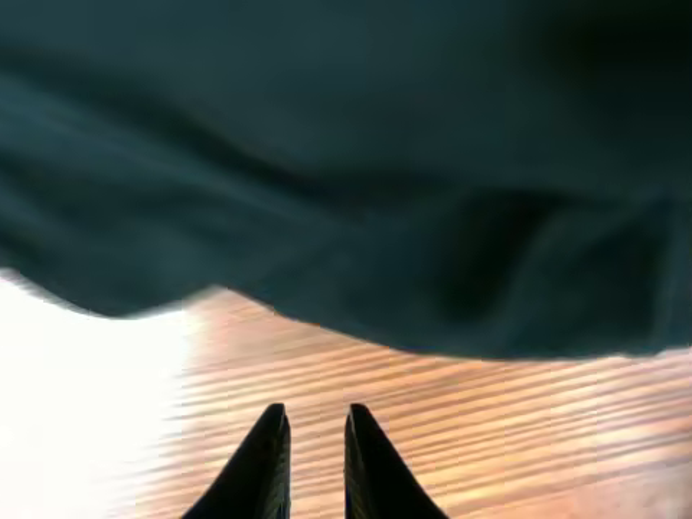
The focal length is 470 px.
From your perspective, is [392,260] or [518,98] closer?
[518,98]

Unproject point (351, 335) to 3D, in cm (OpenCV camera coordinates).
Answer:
(0.2, 3.1, 19.5)

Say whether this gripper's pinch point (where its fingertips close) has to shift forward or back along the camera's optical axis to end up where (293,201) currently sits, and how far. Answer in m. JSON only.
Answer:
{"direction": "forward", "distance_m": 0.069}

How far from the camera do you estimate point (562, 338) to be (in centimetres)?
21.3

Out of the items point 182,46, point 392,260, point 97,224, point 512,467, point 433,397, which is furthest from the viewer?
point 512,467

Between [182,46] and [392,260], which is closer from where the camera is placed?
[182,46]

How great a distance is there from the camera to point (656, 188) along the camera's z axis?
0.601 feet

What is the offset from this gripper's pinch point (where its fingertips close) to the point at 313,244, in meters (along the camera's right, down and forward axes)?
(-0.006, -0.040, 0.077)

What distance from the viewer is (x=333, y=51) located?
14.3 centimetres

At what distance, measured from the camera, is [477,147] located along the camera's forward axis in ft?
0.545

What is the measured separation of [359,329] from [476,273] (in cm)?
5.2

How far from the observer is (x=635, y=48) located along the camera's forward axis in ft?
0.515

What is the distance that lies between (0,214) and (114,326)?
5.5 cm

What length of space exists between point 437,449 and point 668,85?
0.182 meters

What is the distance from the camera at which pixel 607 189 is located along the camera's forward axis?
18.0 cm

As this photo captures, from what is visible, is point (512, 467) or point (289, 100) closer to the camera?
point (289, 100)

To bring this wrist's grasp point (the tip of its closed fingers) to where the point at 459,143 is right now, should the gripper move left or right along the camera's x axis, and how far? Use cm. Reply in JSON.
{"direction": "right", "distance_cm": 4.5}

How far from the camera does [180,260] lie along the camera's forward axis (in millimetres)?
167

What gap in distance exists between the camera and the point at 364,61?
0.146 meters

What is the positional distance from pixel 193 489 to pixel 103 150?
168 millimetres

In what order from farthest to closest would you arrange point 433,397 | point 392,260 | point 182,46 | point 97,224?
point 433,397
point 392,260
point 97,224
point 182,46

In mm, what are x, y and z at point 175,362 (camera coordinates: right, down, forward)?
(-70, 42, 187)

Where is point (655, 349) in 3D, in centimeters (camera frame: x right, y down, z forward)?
(14.4, 4.2, 22.5)

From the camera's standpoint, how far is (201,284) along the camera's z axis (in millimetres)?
173

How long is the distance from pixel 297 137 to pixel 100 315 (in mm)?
100

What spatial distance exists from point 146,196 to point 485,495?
23.4 centimetres

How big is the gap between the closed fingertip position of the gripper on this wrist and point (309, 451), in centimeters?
14.2
